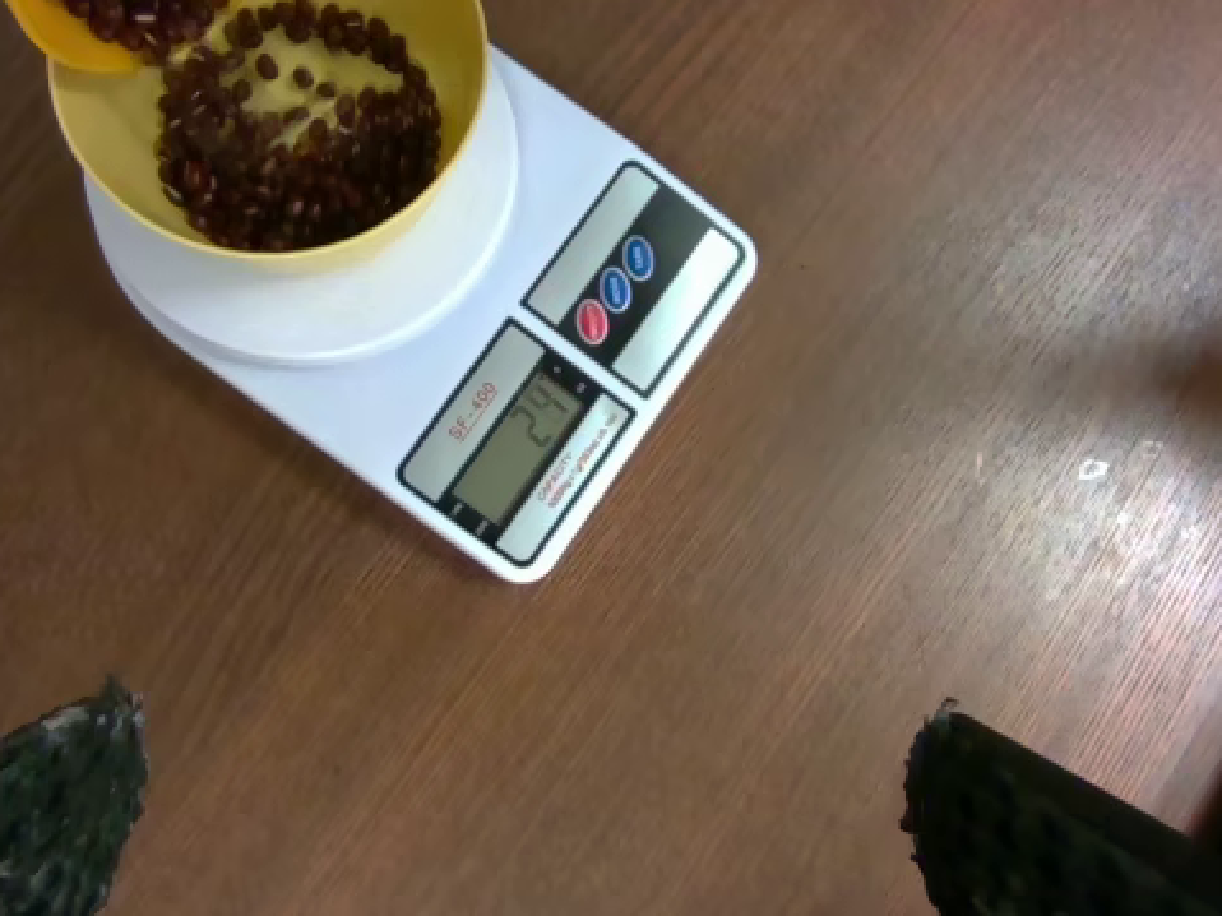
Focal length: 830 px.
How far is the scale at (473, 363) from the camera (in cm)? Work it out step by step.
Physical span ≈ 15.0 cm
Edges: (286, 422), (532, 77)
Apparent span = √((532 - 286)² + (422 - 77)²) = 424 px
Distance = focal length · physical span / apparent span = 830 · 15.0 / 424 = 29.4 cm
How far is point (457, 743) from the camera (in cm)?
28.9
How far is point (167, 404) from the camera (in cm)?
29.7
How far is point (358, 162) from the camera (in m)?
0.26
